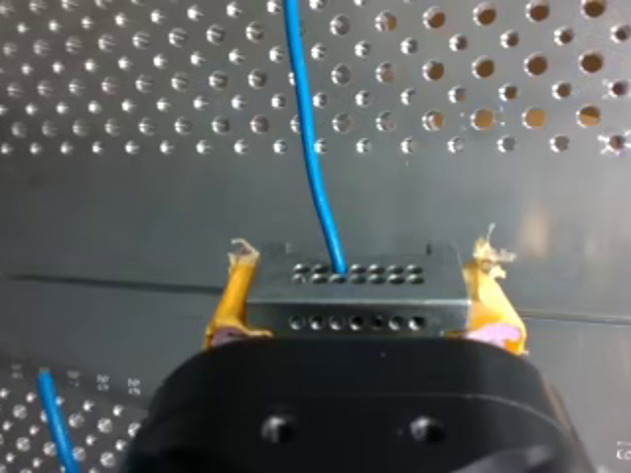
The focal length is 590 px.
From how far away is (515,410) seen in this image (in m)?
0.07

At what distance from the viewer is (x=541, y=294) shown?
0.781 feet

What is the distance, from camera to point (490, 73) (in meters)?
0.23

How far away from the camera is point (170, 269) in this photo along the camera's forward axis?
30.2cm

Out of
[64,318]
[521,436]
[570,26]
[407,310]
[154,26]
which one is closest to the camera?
[521,436]

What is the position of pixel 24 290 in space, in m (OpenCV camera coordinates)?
(-0.160, 0.030, 0.339)

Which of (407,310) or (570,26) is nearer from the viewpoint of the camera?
(407,310)

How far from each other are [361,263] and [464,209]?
0.14 meters

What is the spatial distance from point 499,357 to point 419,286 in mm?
31

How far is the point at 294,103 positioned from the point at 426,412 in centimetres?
20.9

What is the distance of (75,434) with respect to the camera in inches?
13.43

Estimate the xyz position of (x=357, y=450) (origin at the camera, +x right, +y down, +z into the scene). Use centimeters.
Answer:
(0.5, 2.5, 6.8)

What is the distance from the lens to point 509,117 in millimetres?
233

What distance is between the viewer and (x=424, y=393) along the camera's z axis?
0.07m

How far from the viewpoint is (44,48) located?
1.028ft

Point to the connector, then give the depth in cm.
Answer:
(359, 290), 11.1 cm

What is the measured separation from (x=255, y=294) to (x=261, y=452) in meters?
0.05

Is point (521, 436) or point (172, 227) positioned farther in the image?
point (172, 227)
